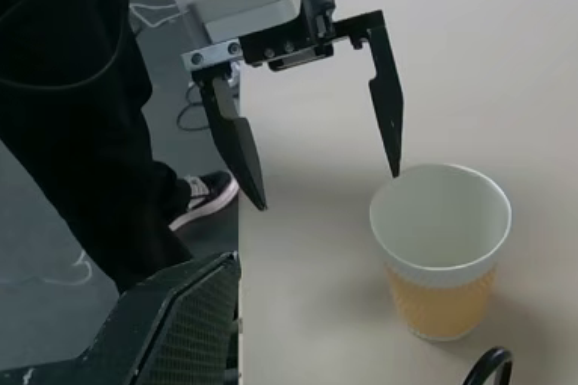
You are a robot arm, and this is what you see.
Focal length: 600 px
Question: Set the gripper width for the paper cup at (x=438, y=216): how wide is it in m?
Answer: 0.067 m.

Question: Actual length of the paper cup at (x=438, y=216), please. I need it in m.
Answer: 0.098 m.

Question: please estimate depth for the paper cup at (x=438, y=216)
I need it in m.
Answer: 0.343 m.

